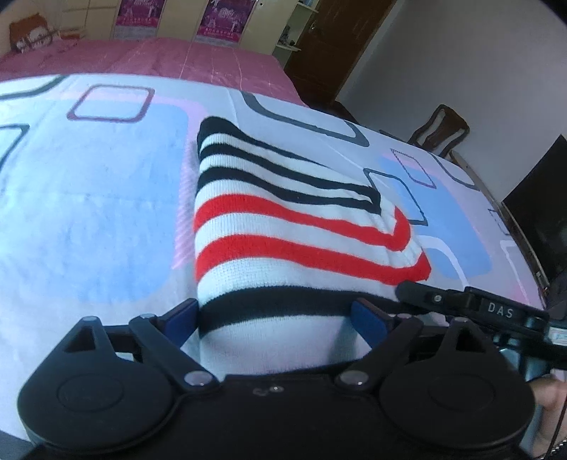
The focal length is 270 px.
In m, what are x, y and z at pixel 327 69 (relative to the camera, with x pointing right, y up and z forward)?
(0.595, 2.066, 2.668)

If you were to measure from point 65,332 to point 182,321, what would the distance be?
8.0 centimetres

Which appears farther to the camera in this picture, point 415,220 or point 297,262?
point 415,220

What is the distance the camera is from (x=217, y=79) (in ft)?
3.168

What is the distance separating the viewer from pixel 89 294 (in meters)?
0.130

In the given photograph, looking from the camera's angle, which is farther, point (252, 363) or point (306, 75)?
point (306, 75)

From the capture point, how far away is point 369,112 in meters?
2.647

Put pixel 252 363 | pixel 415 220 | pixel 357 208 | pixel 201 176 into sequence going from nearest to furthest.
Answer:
pixel 252 363
pixel 201 176
pixel 357 208
pixel 415 220

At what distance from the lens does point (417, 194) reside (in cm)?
42.4

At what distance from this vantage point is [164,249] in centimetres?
17.3

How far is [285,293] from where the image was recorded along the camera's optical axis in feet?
0.434

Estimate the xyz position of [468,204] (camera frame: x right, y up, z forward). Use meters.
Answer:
(0.488, 0.090, 0.547)

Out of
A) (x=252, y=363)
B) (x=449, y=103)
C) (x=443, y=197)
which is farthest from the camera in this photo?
(x=449, y=103)

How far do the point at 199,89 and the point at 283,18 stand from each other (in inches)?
87.55

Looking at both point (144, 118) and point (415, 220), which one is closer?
point (144, 118)

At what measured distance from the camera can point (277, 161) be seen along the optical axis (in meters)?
0.240

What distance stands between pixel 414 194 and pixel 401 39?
297.5cm

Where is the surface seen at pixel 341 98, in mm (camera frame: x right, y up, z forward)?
(834, 1878, 3066)

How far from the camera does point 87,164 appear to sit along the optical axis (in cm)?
18.6

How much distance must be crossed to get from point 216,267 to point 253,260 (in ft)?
0.065

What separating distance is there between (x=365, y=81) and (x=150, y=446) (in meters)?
3.472

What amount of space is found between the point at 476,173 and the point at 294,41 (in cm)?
223.0

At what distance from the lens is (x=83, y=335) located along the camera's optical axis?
0.073 m
